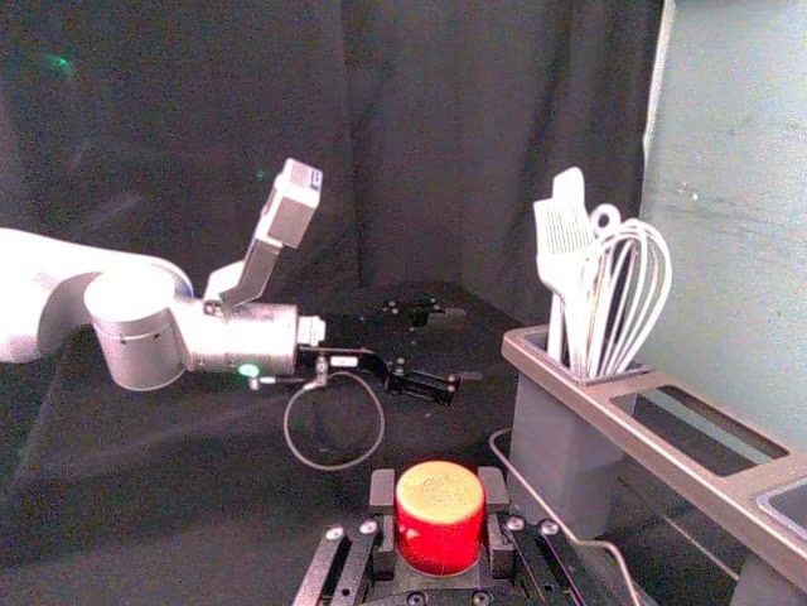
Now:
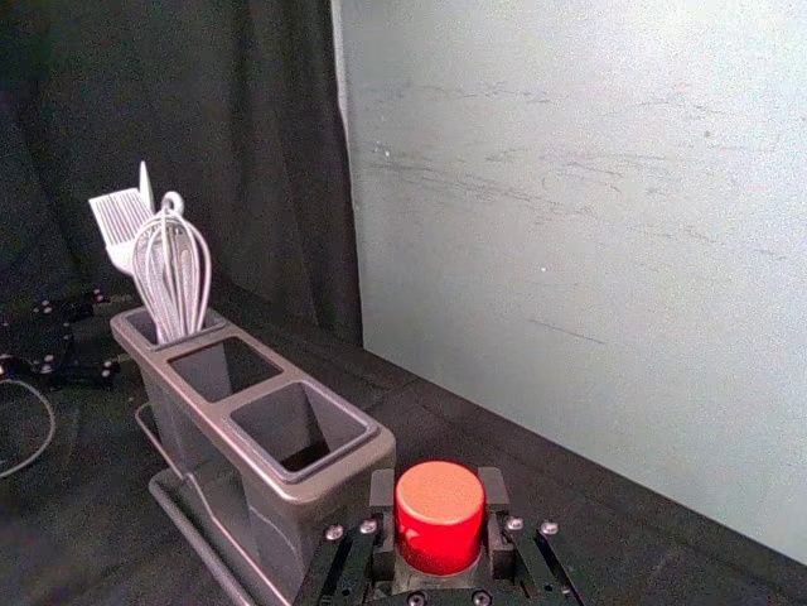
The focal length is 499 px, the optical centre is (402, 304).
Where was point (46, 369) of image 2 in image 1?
[399, 371]
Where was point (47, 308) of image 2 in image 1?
[394, 309]
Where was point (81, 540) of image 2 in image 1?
hidden
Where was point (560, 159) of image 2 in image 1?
out of view
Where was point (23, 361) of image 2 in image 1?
[379, 359]
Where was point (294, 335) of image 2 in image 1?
hidden
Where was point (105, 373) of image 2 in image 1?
[450, 387]
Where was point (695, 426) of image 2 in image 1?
out of view
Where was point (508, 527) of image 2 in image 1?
on the gripper
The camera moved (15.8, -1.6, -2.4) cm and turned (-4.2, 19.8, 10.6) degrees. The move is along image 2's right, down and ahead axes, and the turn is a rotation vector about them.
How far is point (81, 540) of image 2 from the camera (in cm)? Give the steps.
Same point in image 1: hidden, so can't triangulate
Depth by eye: about 36.8 cm
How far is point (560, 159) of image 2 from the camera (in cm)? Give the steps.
Same point in image 1: out of view, so can't triangulate
Depth by eye: about 68.1 cm
